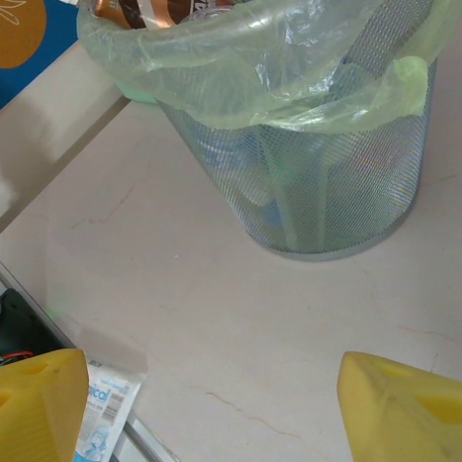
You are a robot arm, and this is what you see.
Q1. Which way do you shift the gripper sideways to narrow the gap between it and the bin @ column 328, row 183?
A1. right

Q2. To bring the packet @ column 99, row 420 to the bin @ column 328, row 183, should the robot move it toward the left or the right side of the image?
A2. right

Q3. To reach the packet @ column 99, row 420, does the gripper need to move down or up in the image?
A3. down

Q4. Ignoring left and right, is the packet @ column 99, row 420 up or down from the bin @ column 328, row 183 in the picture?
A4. down

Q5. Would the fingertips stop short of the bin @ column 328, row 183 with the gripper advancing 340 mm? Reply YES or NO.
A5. NO.

